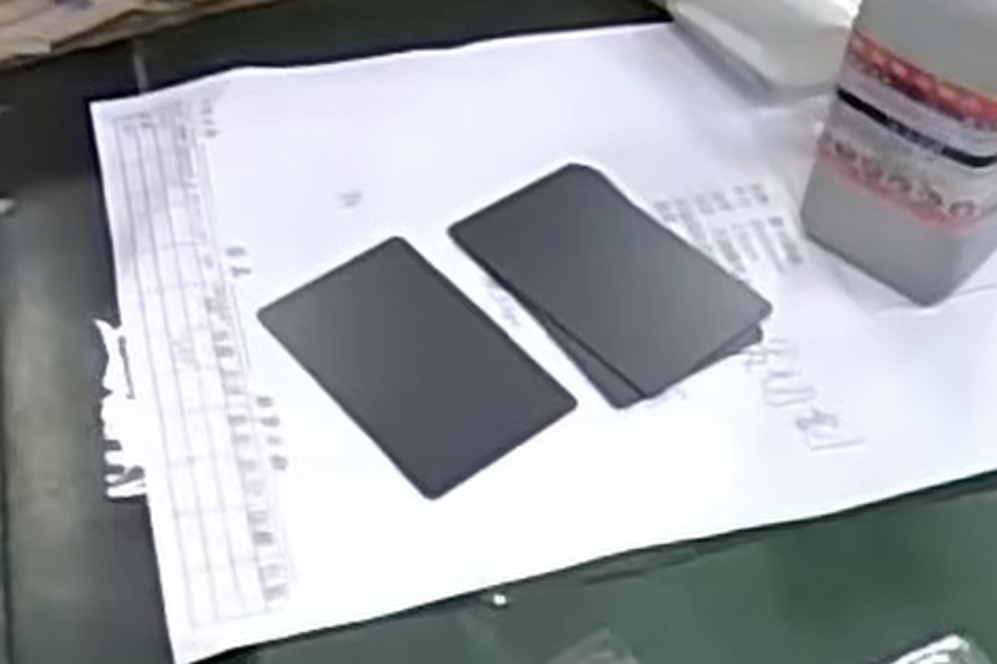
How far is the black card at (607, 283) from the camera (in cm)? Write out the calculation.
Edges: (525, 184), (706, 367)
Real span: about 7.6 cm
Span in the image = sqrt((706 - 525)^2 + (367 - 184)^2) = 257 px
Focal length: about 1550 px
Depth = focal length * real span / span in the image = 1550 * 7.6 / 257 = 45.8 cm
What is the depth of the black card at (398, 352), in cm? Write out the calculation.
Edges: (329, 270), (504, 457)
Real span: about 7.2 cm
Span in the image = sqrt((504 - 329)^2 + (457 - 270)^2) = 256 px
Depth = focal length * real span / span in the image = 1550 * 7.2 / 256 = 43.6 cm
